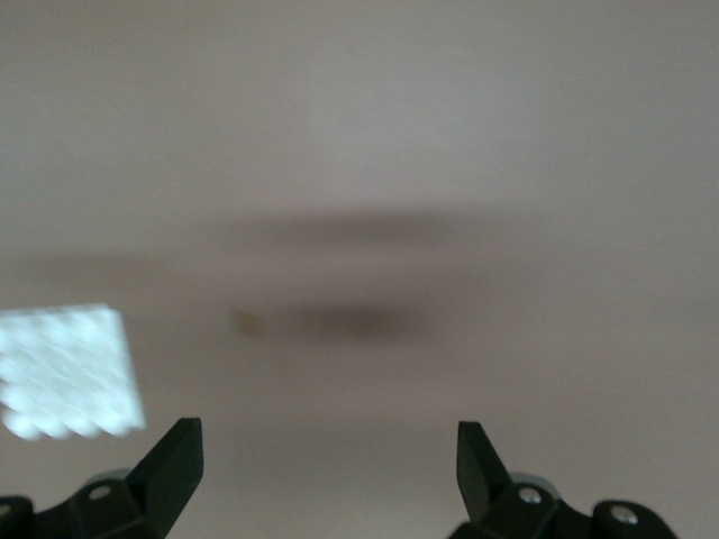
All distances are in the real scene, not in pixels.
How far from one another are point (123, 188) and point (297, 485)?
348mm

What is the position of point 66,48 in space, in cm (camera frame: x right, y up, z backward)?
(-25.9, 19.5, -37.7)

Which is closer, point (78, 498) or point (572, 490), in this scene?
point (78, 498)

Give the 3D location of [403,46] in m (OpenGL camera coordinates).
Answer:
(0.035, 0.187, -0.360)

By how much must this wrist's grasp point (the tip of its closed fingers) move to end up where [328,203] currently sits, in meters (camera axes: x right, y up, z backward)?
(-0.020, 0.121, -0.229)

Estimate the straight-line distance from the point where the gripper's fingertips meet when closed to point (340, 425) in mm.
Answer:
295

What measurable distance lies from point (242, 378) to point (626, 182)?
40.1 cm

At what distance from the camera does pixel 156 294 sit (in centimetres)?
42.4

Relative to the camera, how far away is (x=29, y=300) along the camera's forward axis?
434 millimetres

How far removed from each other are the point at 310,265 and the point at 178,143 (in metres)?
0.162

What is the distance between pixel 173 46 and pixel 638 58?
38.9cm

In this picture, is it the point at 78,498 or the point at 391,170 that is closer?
the point at 78,498

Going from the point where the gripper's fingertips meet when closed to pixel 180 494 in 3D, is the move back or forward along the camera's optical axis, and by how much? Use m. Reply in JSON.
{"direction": "back", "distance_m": 0.031}

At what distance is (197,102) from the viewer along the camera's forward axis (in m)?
0.381

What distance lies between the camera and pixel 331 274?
0.407m

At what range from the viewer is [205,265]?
413mm

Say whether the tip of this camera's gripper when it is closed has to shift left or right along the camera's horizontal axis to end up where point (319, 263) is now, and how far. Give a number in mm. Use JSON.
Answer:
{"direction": "left", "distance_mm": 29}

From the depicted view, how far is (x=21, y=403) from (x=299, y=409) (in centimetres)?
29.2

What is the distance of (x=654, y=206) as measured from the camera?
37.5 cm

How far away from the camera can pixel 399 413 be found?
1.428ft

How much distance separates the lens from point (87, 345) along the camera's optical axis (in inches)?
16.88

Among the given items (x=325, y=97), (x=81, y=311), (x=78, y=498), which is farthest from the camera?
(x=81, y=311)

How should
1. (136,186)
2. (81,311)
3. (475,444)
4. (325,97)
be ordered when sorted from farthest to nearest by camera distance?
(81,311) > (136,186) > (325,97) > (475,444)

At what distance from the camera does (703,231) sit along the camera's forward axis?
1.238 ft

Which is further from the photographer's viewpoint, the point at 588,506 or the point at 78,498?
the point at 588,506

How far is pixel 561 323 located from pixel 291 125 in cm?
30.5

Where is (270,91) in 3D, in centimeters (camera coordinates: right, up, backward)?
(-8.0, 15.6, -37.5)
